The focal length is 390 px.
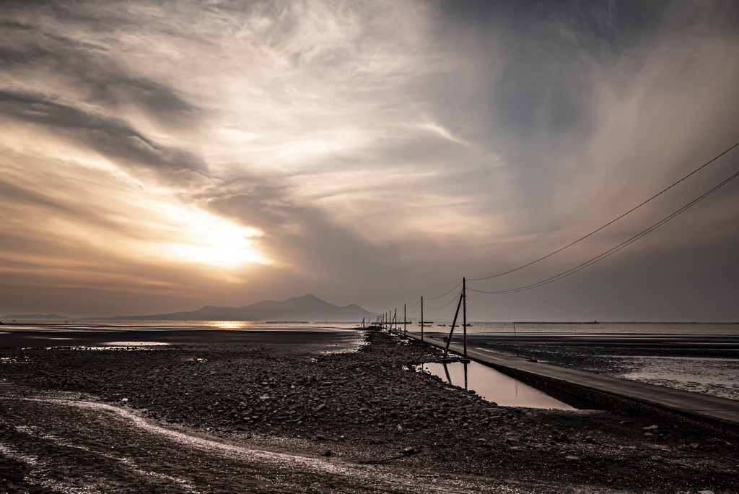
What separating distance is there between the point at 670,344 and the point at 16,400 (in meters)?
83.7

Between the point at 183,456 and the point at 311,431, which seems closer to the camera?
the point at 183,456

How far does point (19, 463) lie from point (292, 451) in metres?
5.31

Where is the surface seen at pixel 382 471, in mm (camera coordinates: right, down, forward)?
(259, 4608, 8008)

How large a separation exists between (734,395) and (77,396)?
3030cm

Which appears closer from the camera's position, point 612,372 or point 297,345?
point 612,372

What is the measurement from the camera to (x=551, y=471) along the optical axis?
8.23 m

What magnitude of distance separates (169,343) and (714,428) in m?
57.4

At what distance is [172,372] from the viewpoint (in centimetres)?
2278

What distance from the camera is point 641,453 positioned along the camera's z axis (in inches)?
386

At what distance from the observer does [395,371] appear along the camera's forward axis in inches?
1023

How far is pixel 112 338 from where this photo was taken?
204 feet

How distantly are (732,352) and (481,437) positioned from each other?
5933 cm

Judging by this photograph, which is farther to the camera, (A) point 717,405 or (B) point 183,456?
(A) point 717,405

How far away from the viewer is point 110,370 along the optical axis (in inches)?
948

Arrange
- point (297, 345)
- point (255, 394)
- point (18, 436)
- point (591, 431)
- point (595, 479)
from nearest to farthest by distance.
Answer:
point (595, 479) < point (18, 436) < point (591, 431) < point (255, 394) < point (297, 345)

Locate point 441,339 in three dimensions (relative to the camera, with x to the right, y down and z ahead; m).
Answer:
(12.61, 16.29, 68.62)

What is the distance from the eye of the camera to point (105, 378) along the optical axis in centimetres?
2052

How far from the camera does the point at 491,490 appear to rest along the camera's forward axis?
7.07 meters

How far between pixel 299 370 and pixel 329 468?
16.4m

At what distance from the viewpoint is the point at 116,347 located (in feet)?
147

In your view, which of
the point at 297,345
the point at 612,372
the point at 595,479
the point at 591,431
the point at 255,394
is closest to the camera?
the point at 595,479

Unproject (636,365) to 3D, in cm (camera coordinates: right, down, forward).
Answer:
(2368, 1048, 3469)
